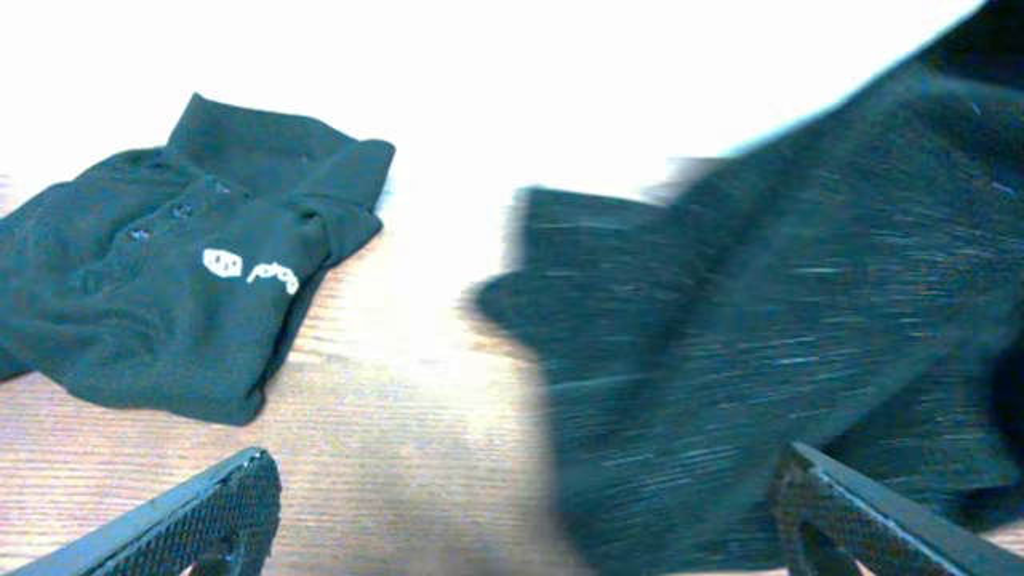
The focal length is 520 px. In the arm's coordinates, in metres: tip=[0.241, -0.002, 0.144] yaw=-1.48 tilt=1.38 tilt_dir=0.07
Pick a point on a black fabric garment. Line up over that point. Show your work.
Black fabric garment: at (172, 250)
Going straight down, the gripper lands: below the image
Offset right in the image ≈ -0.208 m
Offset up in the image ≈ 0.220 m
Image right, in the arm's axes = (cos(yaw), sin(yaw)) = (cos(-1.48), sin(-1.48)) = (0.091, -0.996)
Image up, in the arm's axes = (-sin(yaw), cos(yaw)) = (0.996, 0.091)
Move = offset right × image right + offset up × image up = -0.208 × (0.091, -0.996) + 0.220 × (0.996, 0.091) = (0.200, 0.227) m
Goal = tip + move = (0.241, -0.002) + (0.200, 0.227) = (0.441, 0.225) m
Distance to move = √(0.200² + 0.227²) = 0.303 m
Lined up before the move (within 0.02 m)? 0.303 ≥ 0.02, so no
